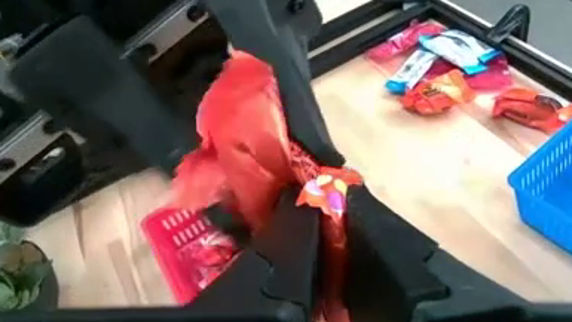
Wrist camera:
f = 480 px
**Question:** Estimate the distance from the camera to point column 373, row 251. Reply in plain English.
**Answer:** By my estimate, point column 373, row 251 is 7.7 cm from the camera.

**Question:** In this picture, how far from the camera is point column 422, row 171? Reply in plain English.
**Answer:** Looking through the camera, point column 422, row 171 is about 50.7 cm away.

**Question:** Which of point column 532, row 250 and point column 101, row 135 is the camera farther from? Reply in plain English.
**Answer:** Between point column 532, row 250 and point column 101, row 135, the one lying at greater depth is point column 532, row 250.

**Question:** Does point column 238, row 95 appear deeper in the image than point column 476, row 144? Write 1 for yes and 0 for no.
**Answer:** 0

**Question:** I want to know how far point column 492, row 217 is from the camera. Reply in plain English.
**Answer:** Looking through the camera, point column 492, row 217 is about 45.6 cm away.

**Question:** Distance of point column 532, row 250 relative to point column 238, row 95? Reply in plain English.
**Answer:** The distance separating point column 238, row 95 and point column 532, row 250 is roughly 40.3 cm.

